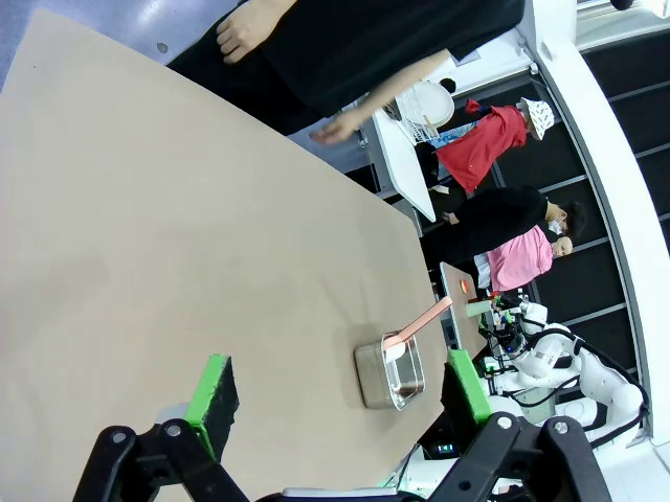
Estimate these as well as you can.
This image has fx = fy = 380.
**Question:** i need the depth for the spot at pixel 43,460
Tell me briefly.
**Answer:** Looks like 17.2 cm.

**Question:** What distance separates the spot at pixel 481,414 from the camera? Tell me briefly.
**Answer:** Maybe 10.4 cm.

**Question:** Is it the spot at pixel 240,338 or the spot at pixel 66,80 that's closer to the camera? Answer in a sentence.
**Answer:** The closer one is the spot at pixel 66,80.

